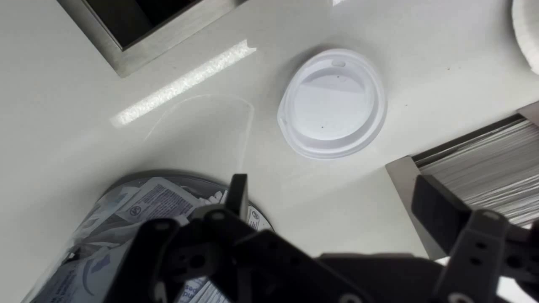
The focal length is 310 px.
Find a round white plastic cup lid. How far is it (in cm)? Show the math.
Location: (332, 105)
Opposite edges: (279, 127), (381, 83)
Apparent span = sqrt((381 - 279)**2 + (127 - 83)**2) = 111 px
Actual span ~ 9.3 cm
Depth = focal length * actual span / apparent span = 310 * 9.3 / 111 = 26.0 cm
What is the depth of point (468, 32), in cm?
22.9
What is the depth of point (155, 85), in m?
0.260
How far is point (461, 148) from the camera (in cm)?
26.9
